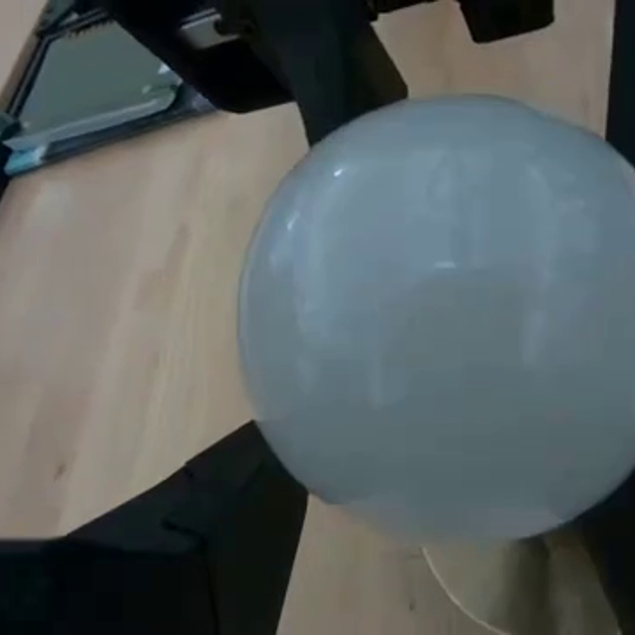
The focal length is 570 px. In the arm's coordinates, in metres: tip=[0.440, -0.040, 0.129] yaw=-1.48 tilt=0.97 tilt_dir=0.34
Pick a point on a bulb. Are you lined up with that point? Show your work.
Bulb: at (466, 297)
Spot straight below the gripper: (434, 422)
Error right in the image ≈ 0.017 m
Error up in the image ≈ -0.004 m
Image right, in the arm's axes = (cos(yaw), sin(yaw)) = (cos(-1.48), sin(-1.48)) = (0.091, -0.996)
Image up, in the arm's axes = (-sin(yaw), cos(yaw)) = (0.996, 0.091)
Move = error right * image right + error up * image up = 0.017 * (0.091, -0.996) + (-0.004) * (0.996, 0.091) = (-0.002, -0.017) m
New position = tip + move = (0.440, -0.040) + (-0.002, -0.017) = (0.438, -0.057) m
Distance to move = sqrt((-0.002)^2 + (-0.017)^2) = 0.017 m
Lined up (within 0.02 m)? 0.017 < 0.02, so yes
